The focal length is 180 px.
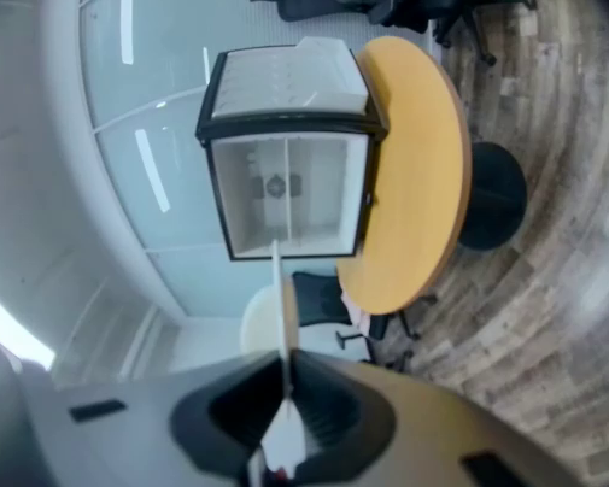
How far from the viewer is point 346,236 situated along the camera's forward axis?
63.8 centimetres

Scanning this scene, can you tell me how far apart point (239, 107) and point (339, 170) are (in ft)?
1.333

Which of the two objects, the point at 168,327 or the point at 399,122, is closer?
the point at 399,122

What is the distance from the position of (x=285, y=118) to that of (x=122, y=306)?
9.931ft

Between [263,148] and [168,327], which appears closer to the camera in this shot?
[263,148]

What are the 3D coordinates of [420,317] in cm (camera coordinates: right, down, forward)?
(86.9, 52.5, 116.5)

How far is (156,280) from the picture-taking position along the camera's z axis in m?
1.518

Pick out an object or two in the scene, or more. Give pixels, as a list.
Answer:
- plate (285, 309)

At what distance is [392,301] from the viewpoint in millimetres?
435

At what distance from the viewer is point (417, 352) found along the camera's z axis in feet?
3.681

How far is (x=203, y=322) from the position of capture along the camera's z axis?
199.1 cm

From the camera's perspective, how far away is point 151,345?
1489 mm

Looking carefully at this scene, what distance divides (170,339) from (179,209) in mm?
1838

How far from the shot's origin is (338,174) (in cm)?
66.5

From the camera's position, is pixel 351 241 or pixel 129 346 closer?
pixel 351 241

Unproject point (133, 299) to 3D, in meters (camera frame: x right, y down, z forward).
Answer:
(-2.183, 0.668, 1.663)

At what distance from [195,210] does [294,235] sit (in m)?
0.917

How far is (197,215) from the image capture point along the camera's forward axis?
3.943ft
